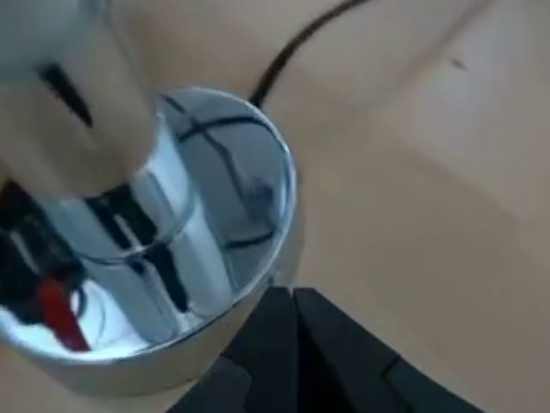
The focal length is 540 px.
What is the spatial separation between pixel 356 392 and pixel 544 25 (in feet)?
0.585

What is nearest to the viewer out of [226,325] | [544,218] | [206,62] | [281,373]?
[281,373]

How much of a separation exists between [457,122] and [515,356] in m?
0.078

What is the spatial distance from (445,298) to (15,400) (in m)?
0.119

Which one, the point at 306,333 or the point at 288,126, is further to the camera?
the point at 288,126

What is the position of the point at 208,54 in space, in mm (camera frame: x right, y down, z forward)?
(-28, -63, 225)

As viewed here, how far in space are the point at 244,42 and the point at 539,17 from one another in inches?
4.29

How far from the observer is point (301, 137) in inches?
7.31

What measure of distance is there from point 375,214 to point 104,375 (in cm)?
8.6

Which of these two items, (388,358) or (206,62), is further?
(206,62)

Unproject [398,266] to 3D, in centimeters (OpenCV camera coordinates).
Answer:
(3.3, 1.6, 14.9)

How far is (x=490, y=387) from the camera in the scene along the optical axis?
12.6cm

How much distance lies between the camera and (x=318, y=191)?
17.0cm

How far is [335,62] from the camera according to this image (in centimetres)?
20.7

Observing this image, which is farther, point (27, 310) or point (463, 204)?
point (463, 204)

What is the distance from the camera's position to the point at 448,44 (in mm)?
201

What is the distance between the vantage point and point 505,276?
14.2 cm

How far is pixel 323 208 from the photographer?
166 mm

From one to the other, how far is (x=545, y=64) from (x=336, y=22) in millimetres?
79

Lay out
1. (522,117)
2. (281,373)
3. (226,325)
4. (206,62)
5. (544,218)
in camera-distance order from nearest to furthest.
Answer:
(281,373), (226,325), (544,218), (522,117), (206,62)

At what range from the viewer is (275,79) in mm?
207

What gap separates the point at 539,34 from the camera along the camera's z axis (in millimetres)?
195

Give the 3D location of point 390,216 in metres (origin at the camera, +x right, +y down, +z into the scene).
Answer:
(0.033, 0.003, 0.160)
